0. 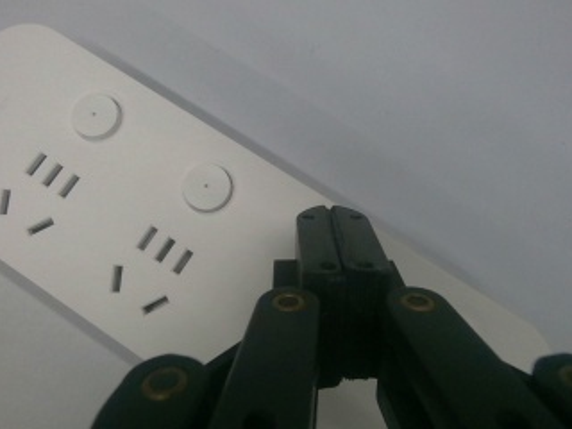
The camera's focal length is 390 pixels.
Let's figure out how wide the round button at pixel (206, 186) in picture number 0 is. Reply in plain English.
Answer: Measured across, the round button at pixel (206, 186) in picture number 0 comes to 0.015 m.
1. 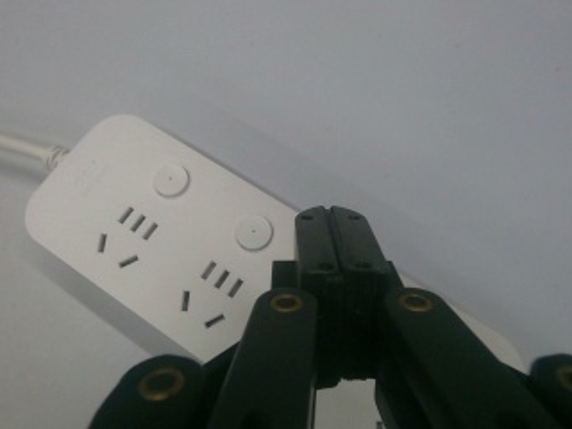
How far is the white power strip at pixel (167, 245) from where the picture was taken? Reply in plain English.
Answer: Looking through the camera, the white power strip at pixel (167, 245) is about 0.154 m away.
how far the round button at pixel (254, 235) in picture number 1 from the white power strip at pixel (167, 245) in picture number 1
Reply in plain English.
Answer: Measured in 3D, the distance from the round button at pixel (254, 235) in picture number 1 to the white power strip at pixel (167, 245) in picture number 1 is 0.035 m.
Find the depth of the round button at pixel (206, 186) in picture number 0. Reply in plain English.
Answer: The photo places the round button at pixel (206, 186) in picture number 0 at a depth of 0.115 m.
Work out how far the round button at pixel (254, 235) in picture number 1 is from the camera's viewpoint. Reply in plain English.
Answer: Along the camera's viewing axis, the round button at pixel (254, 235) in picture number 1 is 0.154 m out.
